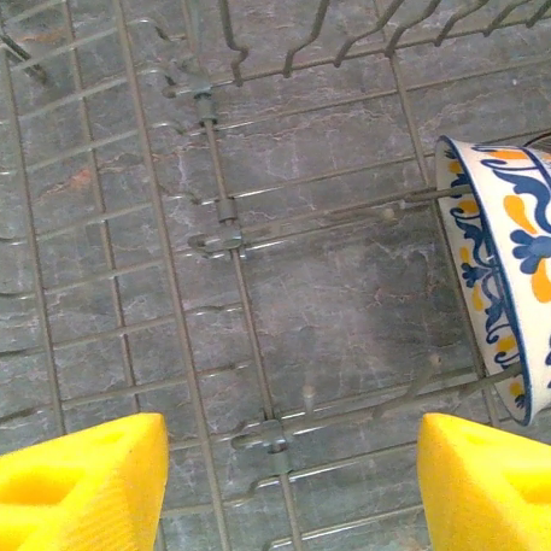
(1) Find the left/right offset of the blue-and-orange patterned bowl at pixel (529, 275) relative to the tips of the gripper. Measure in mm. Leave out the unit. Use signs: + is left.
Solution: -74
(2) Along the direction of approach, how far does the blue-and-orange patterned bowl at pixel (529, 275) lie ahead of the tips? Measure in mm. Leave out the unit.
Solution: 61
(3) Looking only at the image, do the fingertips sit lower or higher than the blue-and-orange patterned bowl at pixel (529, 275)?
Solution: lower
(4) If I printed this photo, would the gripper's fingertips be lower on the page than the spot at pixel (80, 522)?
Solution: no
